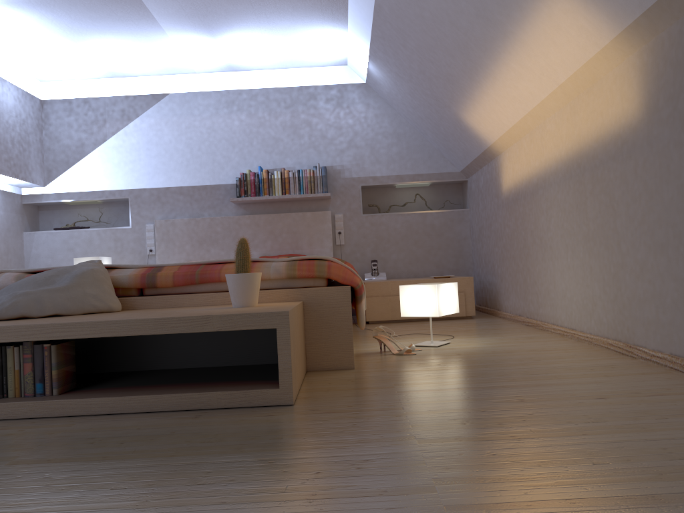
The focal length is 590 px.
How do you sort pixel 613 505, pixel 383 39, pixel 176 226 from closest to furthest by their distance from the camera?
pixel 613 505, pixel 383 39, pixel 176 226

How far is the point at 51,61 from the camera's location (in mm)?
5147

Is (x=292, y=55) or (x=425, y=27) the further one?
(x=292, y=55)

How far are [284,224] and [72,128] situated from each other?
7.34ft

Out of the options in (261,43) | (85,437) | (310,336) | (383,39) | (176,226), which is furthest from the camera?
(176,226)

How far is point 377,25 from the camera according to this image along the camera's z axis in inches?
167

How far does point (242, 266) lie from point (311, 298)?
0.39 metres

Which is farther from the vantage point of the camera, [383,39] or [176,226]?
[176,226]

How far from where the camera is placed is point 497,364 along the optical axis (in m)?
2.49

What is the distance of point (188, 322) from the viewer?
6.31 feet

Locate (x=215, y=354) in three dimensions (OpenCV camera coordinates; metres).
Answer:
(-0.53, 0.41, 2.47)

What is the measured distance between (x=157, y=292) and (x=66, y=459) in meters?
1.30

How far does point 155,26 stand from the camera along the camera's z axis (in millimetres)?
4556

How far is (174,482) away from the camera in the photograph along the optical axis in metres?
1.25

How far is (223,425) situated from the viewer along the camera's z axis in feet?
5.58

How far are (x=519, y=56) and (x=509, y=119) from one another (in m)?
0.75

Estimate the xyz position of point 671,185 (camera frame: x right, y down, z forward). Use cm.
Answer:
(120, -26, 216)

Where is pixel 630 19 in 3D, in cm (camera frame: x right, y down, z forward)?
(109, -90, 224)

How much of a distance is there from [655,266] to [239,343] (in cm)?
169

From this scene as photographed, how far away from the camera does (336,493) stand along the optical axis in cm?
114

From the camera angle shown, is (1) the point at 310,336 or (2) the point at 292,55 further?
(2) the point at 292,55

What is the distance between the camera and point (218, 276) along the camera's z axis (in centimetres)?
266

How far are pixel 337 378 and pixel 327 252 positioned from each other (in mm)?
3184
